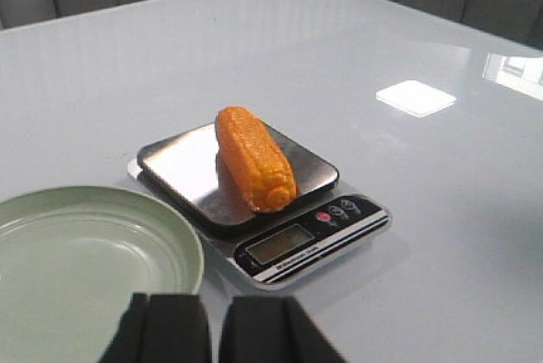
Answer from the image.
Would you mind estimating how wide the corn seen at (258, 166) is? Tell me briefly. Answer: 4.2 centimetres wide.
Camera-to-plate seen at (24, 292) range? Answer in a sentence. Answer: That's 44.2 centimetres.
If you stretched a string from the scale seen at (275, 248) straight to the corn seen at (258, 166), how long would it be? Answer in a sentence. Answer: It's about 6.3 centimetres.
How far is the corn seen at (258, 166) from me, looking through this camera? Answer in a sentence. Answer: It's 45.9 centimetres away.
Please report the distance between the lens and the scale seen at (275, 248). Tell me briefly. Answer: Maybe 46.3 centimetres.
